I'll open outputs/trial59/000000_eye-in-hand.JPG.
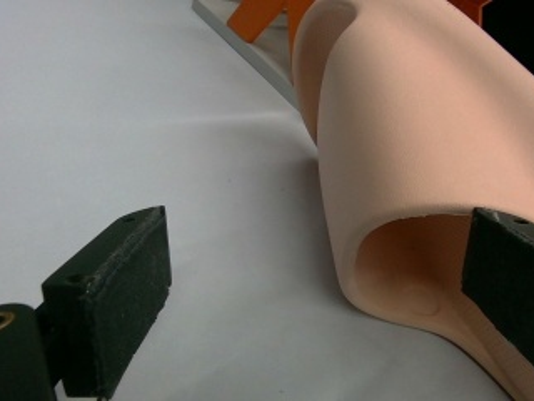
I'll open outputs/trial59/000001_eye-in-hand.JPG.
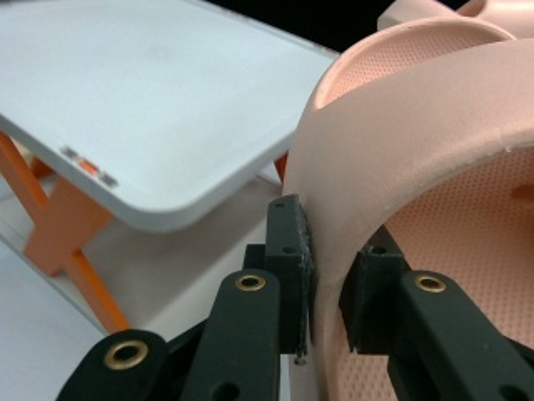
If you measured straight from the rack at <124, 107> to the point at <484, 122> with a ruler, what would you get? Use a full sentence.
As the crow flies, the rack at <124, 107> to the point at <484, 122> is 7.5 in.
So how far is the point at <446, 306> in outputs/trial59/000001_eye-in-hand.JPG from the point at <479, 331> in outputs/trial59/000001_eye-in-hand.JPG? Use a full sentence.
The point at <446, 306> in outputs/trial59/000001_eye-in-hand.JPG and the point at <479, 331> in outputs/trial59/000001_eye-in-hand.JPG sit about 0.3 in from each other.
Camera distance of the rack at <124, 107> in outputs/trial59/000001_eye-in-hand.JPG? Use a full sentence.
Measured from the camera, the rack at <124, 107> in outputs/trial59/000001_eye-in-hand.JPG is 8.2 in away.
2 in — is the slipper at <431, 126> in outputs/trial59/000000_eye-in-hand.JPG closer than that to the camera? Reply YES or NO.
NO
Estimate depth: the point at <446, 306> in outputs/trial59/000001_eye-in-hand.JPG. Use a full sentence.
From the lens, the point at <446, 306> in outputs/trial59/000001_eye-in-hand.JPG is about 2.5 in away.
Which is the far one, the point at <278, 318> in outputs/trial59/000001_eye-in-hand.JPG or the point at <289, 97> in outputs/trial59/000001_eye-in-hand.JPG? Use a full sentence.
Depth comparison of the point at <278, 318> in outputs/trial59/000001_eye-in-hand.JPG and the point at <289, 97> in outputs/trial59/000001_eye-in-hand.JPG: the farther is the point at <289, 97> in outputs/trial59/000001_eye-in-hand.JPG.
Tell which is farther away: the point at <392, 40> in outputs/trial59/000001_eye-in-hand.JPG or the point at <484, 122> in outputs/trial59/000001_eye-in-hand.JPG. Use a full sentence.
Of the point at <392, 40> in outputs/trial59/000001_eye-in-hand.JPG and the point at <484, 122> in outputs/trial59/000001_eye-in-hand.JPG, the one sitting further away is the point at <392, 40> in outputs/trial59/000001_eye-in-hand.JPG.
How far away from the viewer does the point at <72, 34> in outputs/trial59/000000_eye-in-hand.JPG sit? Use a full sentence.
Looking through the camera, the point at <72, 34> in outputs/trial59/000000_eye-in-hand.JPG is about 10.2 in away.
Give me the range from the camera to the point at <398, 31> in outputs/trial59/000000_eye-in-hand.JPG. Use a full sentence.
The camera depth at the point at <398, 31> in outputs/trial59/000000_eye-in-hand.JPG is 5.0 in.
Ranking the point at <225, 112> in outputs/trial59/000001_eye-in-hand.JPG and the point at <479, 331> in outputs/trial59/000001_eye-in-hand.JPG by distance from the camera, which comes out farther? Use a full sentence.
Comparing the point at <479, 331> in outputs/trial59/000001_eye-in-hand.JPG and the point at <225, 112> in outputs/trial59/000001_eye-in-hand.JPG, the more distant object is the point at <225, 112> in outputs/trial59/000001_eye-in-hand.JPG.
